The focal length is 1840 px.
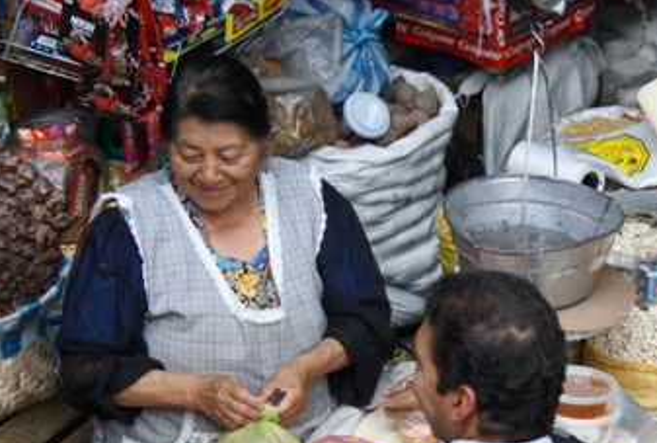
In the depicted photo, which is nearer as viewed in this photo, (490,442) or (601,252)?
(490,442)

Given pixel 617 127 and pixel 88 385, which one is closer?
pixel 88 385

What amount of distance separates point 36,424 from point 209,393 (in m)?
0.63

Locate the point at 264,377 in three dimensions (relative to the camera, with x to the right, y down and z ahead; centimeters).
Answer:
(-13, 31, 367)

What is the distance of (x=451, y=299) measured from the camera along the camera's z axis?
2366mm

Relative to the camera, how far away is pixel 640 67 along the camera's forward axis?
5603 millimetres

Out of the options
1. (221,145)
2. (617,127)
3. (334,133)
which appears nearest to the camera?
(221,145)

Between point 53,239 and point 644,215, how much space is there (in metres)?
1.67

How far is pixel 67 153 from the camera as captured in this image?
13.5ft

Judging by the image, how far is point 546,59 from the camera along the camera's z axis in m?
5.33

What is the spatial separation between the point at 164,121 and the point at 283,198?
12.2 inches

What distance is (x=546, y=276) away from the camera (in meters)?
3.82

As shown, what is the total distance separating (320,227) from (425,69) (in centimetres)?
150

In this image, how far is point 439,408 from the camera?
7.68 feet

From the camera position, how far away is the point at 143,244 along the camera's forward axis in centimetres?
359

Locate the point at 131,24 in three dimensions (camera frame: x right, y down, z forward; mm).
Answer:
(-416, -415, 3935)

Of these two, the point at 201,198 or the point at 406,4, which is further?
the point at 406,4

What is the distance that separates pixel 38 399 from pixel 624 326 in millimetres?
1361

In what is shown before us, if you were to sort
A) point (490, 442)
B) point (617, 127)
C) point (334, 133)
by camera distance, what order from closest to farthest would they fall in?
point (490, 442)
point (334, 133)
point (617, 127)

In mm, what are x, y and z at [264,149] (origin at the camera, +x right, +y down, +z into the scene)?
(-125, -141, 3618)

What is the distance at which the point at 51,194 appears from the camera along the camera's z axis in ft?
12.6

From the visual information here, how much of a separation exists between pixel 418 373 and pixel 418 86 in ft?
7.79

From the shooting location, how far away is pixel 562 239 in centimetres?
405
